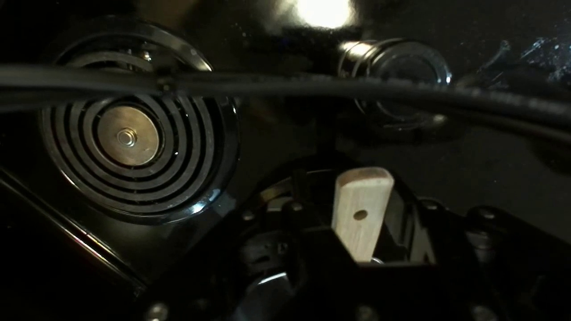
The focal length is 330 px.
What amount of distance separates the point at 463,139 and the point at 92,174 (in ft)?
1.077

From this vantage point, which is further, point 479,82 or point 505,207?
point 505,207

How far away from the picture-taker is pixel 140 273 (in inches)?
13.58

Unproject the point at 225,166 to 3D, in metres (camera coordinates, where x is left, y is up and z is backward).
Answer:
(0.056, -0.005, -0.293)

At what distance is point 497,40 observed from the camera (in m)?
0.252

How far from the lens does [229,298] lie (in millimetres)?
109

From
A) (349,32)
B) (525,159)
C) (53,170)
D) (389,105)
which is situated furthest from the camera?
(53,170)

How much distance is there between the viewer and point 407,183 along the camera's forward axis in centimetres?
29.5

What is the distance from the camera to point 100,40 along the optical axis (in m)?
0.262

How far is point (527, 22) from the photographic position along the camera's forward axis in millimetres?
247

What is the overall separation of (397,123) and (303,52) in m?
0.127

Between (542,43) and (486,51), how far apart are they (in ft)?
0.134

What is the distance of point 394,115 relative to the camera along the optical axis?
16.3cm

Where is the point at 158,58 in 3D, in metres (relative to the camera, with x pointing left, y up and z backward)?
(0.105, 0.084, -0.265)

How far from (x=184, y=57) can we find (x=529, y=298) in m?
0.261

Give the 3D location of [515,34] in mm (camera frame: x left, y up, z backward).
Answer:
(-174, 97, -250)

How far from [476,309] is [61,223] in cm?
36.7

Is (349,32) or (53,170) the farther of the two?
(53,170)

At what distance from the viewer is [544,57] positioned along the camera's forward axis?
0.254 meters

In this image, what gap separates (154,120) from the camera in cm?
27.7

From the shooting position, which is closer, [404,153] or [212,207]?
[404,153]

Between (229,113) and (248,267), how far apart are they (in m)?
0.182

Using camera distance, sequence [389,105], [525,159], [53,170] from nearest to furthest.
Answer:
[389,105] < [525,159] < [53,170]
